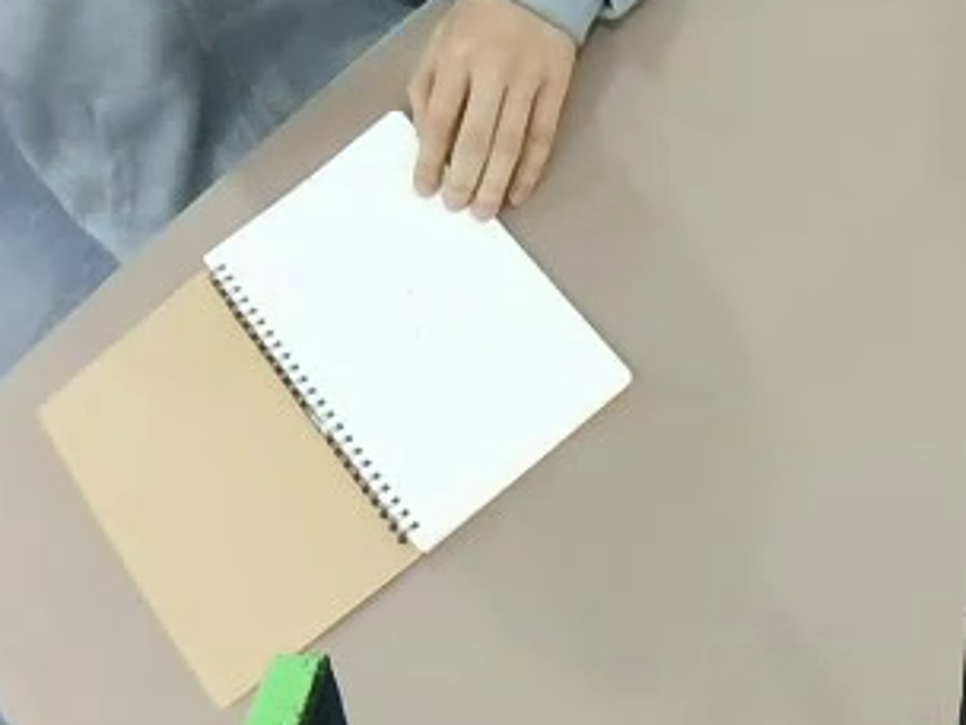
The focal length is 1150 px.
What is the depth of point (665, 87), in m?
0.632
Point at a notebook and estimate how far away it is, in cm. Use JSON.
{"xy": [325, 402], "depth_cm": 60.4}
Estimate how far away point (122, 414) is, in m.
0.621
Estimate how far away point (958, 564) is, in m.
0.538
